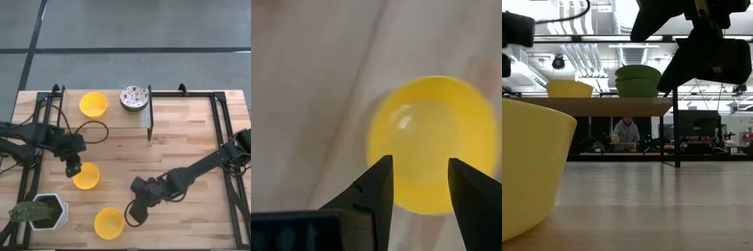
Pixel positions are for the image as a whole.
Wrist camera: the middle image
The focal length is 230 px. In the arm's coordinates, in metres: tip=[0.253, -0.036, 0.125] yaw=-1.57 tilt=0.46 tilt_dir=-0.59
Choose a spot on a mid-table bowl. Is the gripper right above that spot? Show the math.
Mid-table bowl: pixel (433, 143)
Where the gripper would land: (384, 150)
Error right in the picture ≈ 0.053 m
Error up in the picture ≈ 0.006 m
Picture right, in the arm's axes = (cos(yaw), sin(yaw)) = (cos(-1.57), sin(-1.57)) = (0.001, -1.000)
Picture up, in the arm's axes = (-sin(yaw), cos(yaw)) = (1.000, 0.001)
Move = error right × picture right + error up × picture up = 0.053 × (0.001, -1.000) + 0.006 × (1.000, 0.001) = (0.006, -0.053) m
Goal = tip + move = (0.253, -0.036) + (0.006, -0.053) = (0.259, -0.089) m
Distance to move = √(0.006² + (-0.053)²) = 0.053 m
Lined up (within 0.02 m)? 0.053 ≥ 0.02, so no
